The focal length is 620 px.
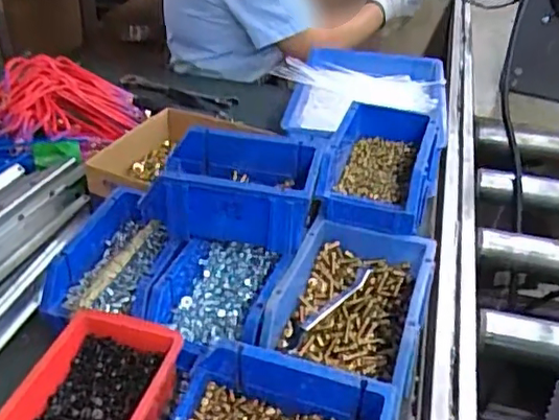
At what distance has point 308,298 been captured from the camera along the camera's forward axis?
1.892 ft

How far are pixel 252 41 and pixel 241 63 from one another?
71 millimetres

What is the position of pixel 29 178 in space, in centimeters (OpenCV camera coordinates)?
(-30.1, -3.8, 74.2)

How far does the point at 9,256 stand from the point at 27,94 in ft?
0.892

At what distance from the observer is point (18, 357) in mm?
551

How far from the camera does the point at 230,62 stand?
1222 millimetres

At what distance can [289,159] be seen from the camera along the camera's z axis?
61.3cm

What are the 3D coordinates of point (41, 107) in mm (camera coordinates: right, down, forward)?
(-309, -133, 795)

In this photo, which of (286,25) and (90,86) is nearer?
(90,86)

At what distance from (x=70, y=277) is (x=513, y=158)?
0.726 metres

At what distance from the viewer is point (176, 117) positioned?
32.05 inches

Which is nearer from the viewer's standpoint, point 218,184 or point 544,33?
point 218,184

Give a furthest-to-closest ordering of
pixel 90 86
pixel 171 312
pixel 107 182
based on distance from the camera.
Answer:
pixel 90 86
pixel 107 182
pixel 171 312

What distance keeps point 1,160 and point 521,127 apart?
799mm

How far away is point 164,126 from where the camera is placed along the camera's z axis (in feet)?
2.696

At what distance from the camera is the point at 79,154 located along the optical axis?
0.765m

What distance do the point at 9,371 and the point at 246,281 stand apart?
222mm

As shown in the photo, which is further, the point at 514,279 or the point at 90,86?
the point at 514,279

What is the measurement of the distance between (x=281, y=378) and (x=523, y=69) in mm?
796

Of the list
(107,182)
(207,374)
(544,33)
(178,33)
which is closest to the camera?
(207,374)

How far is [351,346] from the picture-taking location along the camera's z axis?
0.553 metres

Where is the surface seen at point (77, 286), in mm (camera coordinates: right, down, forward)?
(-189, 72, 583)

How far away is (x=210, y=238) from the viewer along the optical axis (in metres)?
0.602
